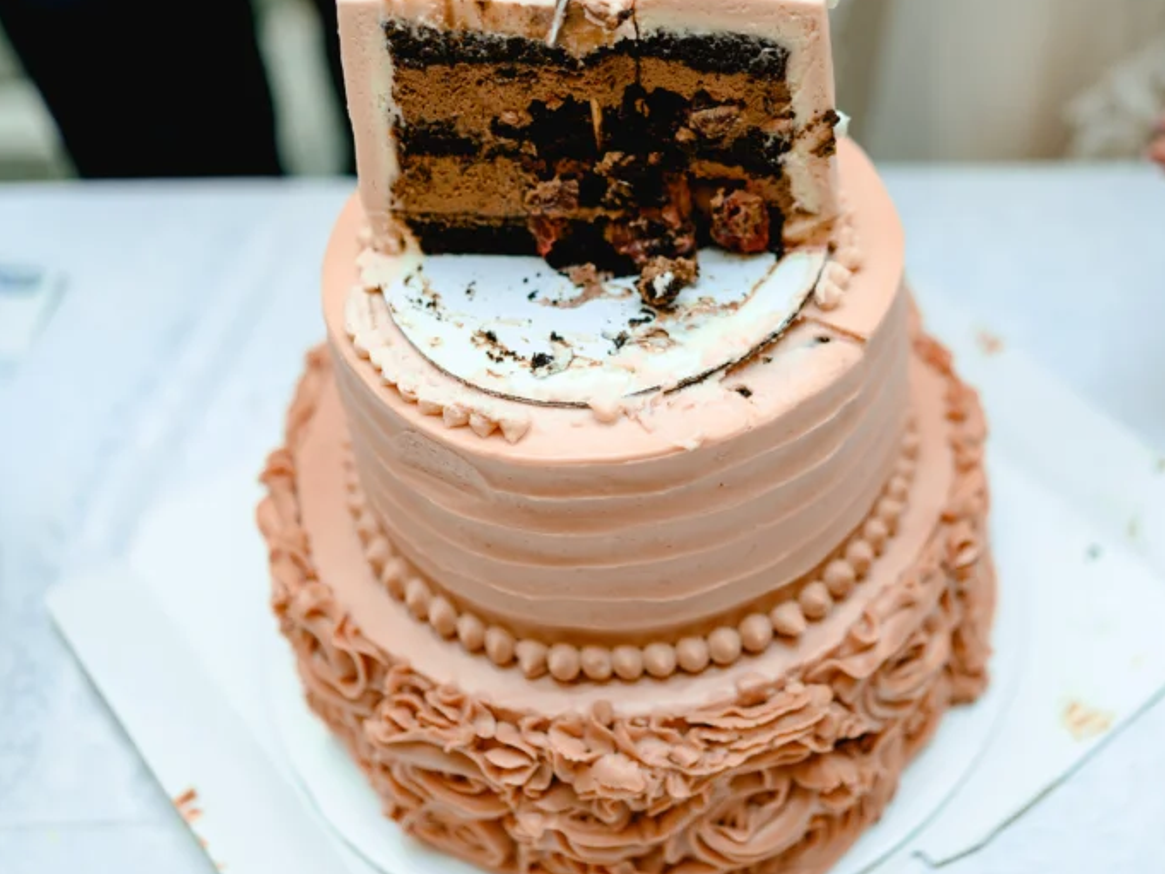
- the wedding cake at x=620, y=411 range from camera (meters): 0.662
